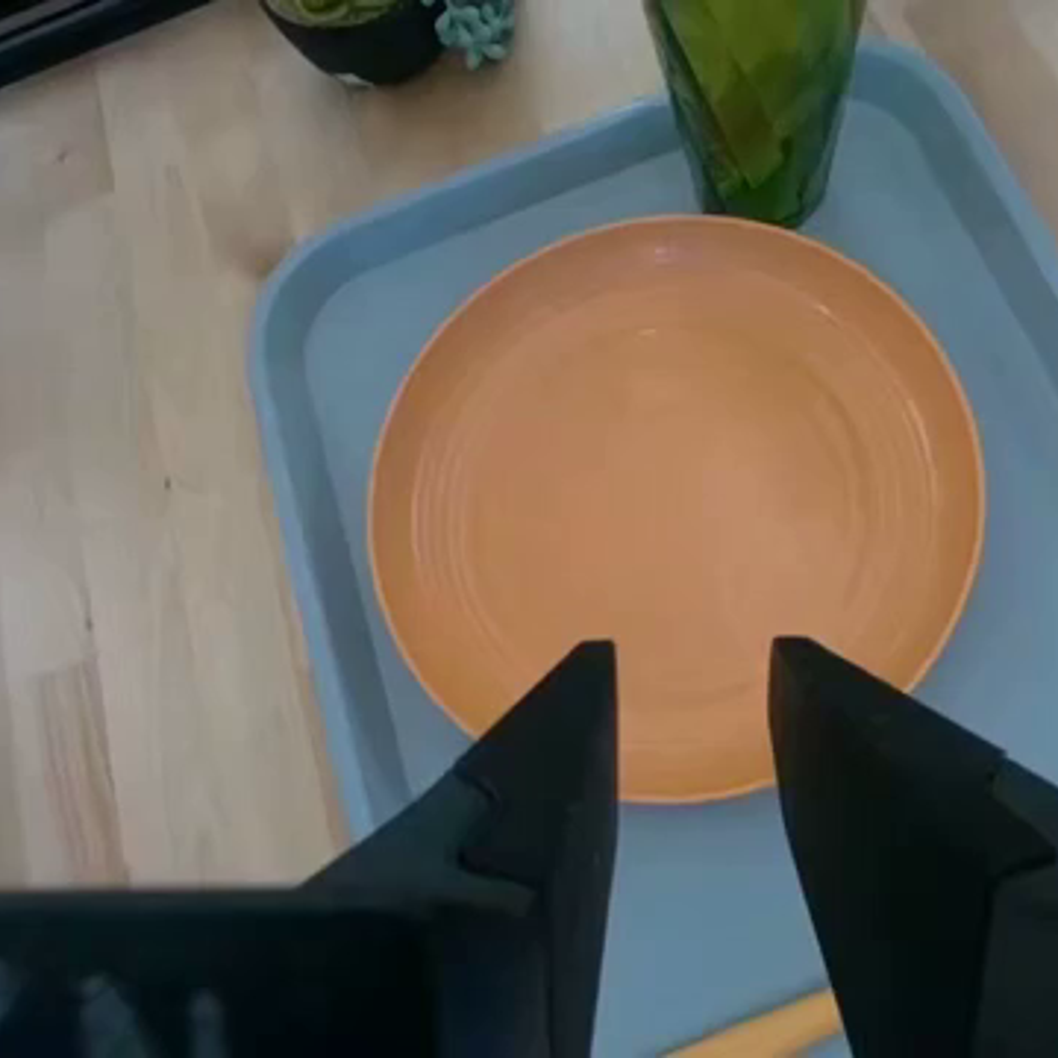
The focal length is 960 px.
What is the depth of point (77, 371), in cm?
50.0
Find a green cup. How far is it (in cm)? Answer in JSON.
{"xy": [756, 54], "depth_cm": 33.5}
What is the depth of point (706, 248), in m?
0.424
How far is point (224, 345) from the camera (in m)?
0.488
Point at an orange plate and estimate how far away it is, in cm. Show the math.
Position in the image: (677, 465)
Edges: (419, 678), (924, 329)
Apparent size = sqrt((924 - 419)^2 + (678 - 329)^2) = 614 px
Actual size ≈ 24.9 cm
Depth = focal length * actual size / apparent size = 960 * 24.9 / 614 = 38.9 cm
